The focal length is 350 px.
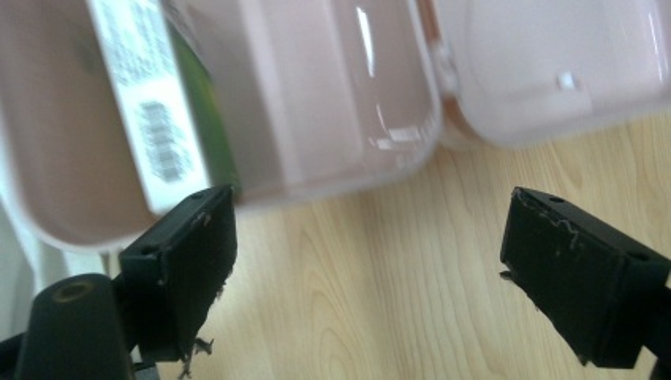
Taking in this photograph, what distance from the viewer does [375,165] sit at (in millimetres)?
257

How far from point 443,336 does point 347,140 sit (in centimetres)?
17.0

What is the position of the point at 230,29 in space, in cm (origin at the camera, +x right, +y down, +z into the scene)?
(-7.4, -11.4, 24.4)

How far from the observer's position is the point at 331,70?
25.0 centimetres

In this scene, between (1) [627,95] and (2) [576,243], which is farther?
(1) [627,95]

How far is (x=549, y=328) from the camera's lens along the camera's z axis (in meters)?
0.277

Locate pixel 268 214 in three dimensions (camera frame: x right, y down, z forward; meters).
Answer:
(-0.049, 0.018, 0.253)

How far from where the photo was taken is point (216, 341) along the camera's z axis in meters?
0.253

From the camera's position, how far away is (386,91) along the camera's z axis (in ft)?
0.826

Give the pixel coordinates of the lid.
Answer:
(554, 72)

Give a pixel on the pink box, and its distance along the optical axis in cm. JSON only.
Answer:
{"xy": [317, 119], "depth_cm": 25.1}

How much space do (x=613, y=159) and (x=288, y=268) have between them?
27.3 centimetres

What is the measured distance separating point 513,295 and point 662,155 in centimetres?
16.8

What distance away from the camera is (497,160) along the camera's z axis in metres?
0.267

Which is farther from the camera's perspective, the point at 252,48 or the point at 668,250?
the point at 668,250

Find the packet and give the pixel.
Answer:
(146, 111)

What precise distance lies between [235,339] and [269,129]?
0.517 feet

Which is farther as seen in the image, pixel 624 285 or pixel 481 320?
pixel 481 320

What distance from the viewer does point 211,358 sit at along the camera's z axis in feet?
0.831

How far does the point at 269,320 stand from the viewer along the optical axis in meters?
0.256
